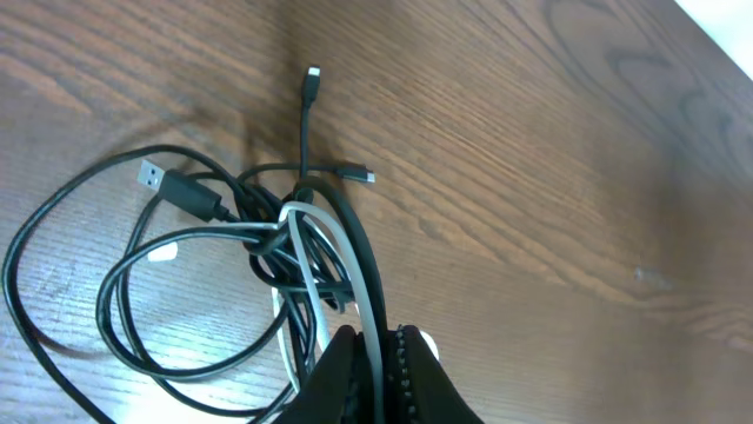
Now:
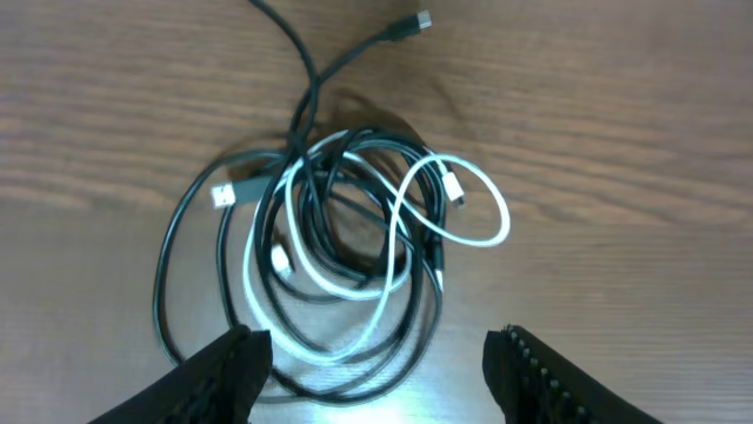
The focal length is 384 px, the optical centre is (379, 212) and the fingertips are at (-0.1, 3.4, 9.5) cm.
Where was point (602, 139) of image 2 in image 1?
[478, 184]
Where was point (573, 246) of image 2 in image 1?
[434, 260]
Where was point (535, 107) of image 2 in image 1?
[441, 141]
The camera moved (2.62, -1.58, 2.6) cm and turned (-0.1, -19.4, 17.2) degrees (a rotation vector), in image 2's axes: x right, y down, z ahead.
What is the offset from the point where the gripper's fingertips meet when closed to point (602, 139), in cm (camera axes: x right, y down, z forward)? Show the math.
Same point in image 1: (478, 184)
Lens distortion: small, but the point shifts too little to triangulate reliably
Depth by eye ~ 27.5 cm
Right of the camera ~ 16.2 cm
Down from the camera ~ -5.3 cm
Offset = (right, down, depth) - fingertips = (16.2, -5.3, 27.5) - (-0.1, 3.4, 9.5) = (16.3, -8.7, 18.0) cm
Between the fingers? no
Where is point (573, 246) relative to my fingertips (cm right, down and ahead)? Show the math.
Same point in image 1: (434, 260)
Lens distortion: small
Corrected for the turn = (434, 260) rotated by (0.1, 19.4, -17.2) degrees = (591, 223)
Parallax in y = 223 - 246 = -23 px
Pixels from centre = 223 - 212 = 11 px
Depth = (focal length * move down - pixels from centre * move ahead) / parallax = (384 * (-1.58) - 11 * 2.6) / (-23) = (-606.72 - 28.6) / (-23) = -635.32 / (-23) = 27.6 cm
Right of the camera = (x - centre x) * depth / focal length = (573 - 379) * 27.6 / 384 = 13.9 cm
Down from the camera = (y - centre y) * depth / focal length = (246 - 212) * 27.6 / 384 = 2.4 cm
Offset = (right, down, depth) - fingertips = (13.9, 2.4, 27.6) - (-0.1, 3.4, 9.5) = (14.0, -1.0, 18.1) cm
Between the fingers? no
